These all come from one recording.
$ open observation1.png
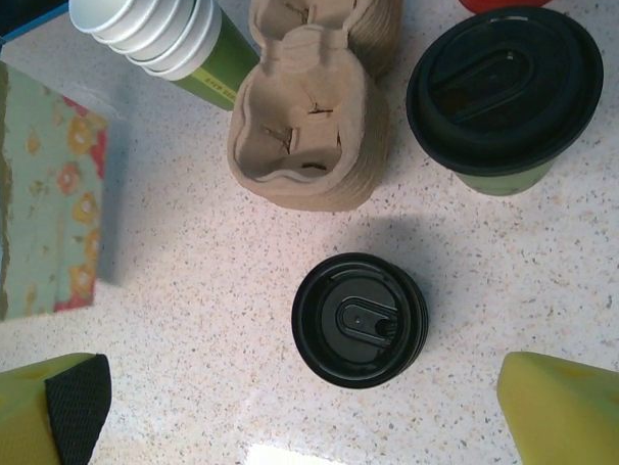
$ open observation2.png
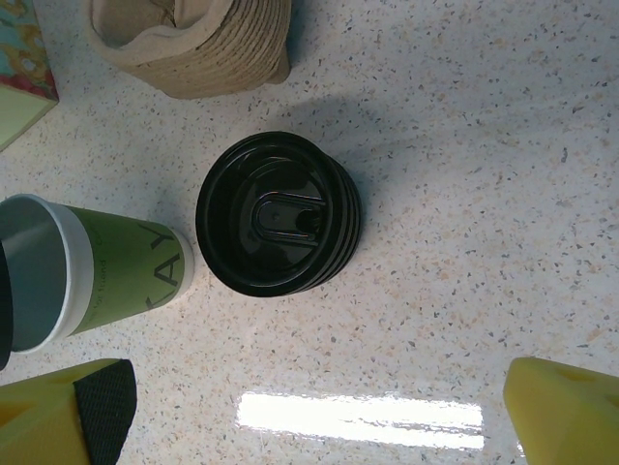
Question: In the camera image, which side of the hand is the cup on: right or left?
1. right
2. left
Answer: 2

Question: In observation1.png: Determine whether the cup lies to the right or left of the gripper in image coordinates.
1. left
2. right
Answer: 1

